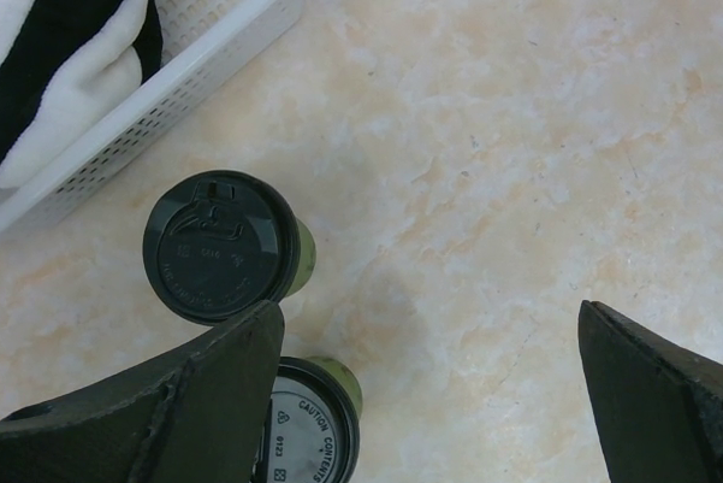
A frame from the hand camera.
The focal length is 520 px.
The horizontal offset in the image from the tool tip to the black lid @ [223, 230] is 0.115 meters to the left.
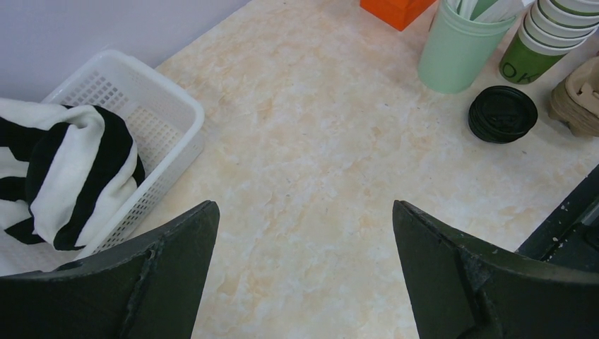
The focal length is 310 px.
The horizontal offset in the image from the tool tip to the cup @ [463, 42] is 0.231 meters to the right.
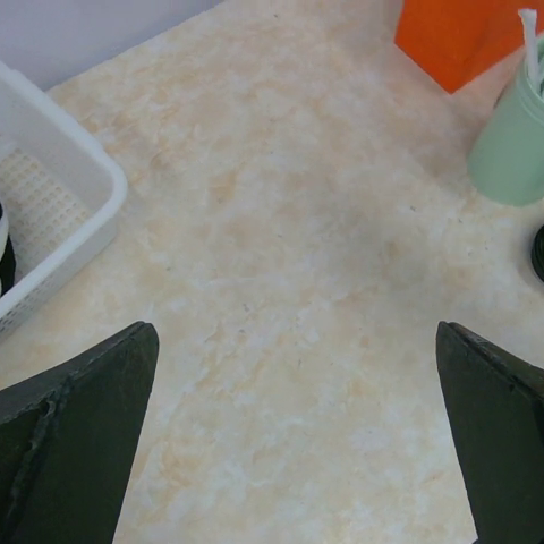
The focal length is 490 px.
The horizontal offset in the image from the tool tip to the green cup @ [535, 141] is 0.233 meters to the right.
